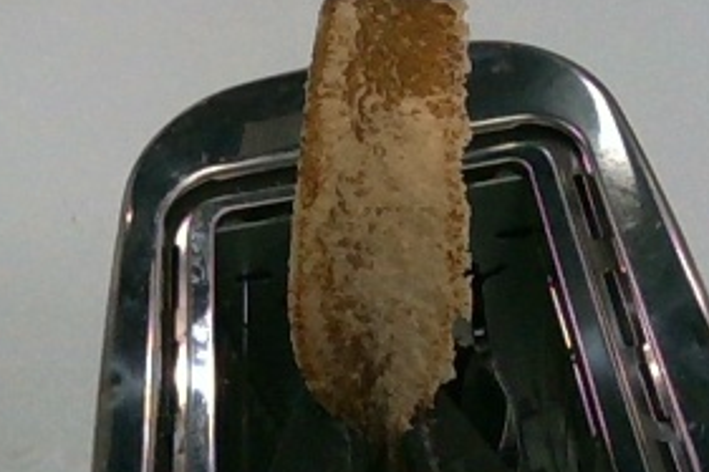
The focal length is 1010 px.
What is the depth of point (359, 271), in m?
0.090
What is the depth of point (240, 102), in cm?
31.6
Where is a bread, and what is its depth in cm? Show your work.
Location: (379, 289)
Opposite edges: (296, 210), (465, 210)
Size in the image = 465 − 296 = 169 px
Real size ≈ 1.5 cm
Distance from the camera = focal length × real size ÷ size in the image = 1010 × 1.5 ÷ 169 = 9.0 cm
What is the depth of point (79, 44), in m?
0.655
